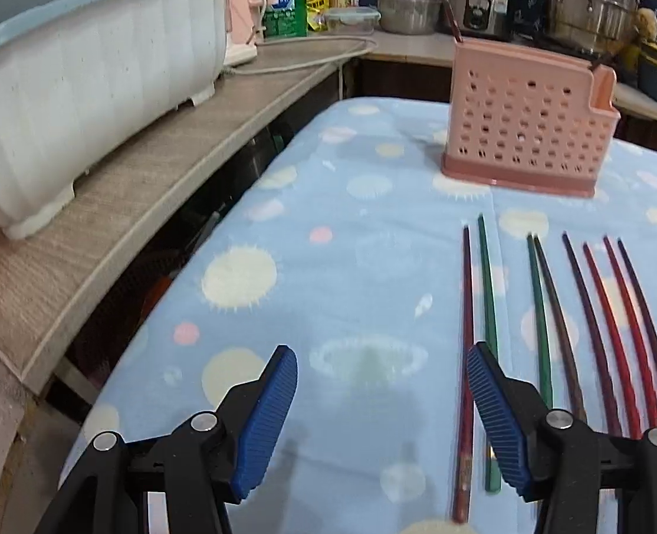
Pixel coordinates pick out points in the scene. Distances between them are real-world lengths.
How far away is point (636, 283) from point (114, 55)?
51.1 centimetres

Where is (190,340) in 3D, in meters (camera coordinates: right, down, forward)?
(-0.101, 0.053, 0.247)

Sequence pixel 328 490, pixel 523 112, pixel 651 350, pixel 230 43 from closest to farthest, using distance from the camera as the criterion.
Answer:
pixel 328 490 → pixel 651 350 → pixel 523 112 → pixel 230 43

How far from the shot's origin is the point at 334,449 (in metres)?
0.187

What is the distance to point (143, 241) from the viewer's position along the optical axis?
25.1 cm

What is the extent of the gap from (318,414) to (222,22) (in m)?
0.436

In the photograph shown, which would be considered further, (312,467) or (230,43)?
(230,43)

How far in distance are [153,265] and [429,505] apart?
0.551m

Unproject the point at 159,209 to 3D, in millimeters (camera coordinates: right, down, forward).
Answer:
(-133, -43, 260)

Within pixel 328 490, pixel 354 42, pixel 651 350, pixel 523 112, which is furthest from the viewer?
pixel 354 42

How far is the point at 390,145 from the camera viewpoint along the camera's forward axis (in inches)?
16.63

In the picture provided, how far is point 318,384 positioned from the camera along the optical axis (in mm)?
217

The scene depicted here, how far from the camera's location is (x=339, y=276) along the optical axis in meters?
0.278

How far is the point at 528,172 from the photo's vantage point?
13.01 inches

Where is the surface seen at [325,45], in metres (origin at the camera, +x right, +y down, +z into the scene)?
(-0.019, -0.439, 0.627)

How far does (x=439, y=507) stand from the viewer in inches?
6.11

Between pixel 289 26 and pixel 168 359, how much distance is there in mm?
784

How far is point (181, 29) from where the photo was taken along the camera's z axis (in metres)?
0.306

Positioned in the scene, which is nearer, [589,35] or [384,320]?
[384,320]

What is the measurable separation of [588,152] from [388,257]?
248 mm

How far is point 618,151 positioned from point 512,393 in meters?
0.556

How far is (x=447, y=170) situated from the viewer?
368 mm
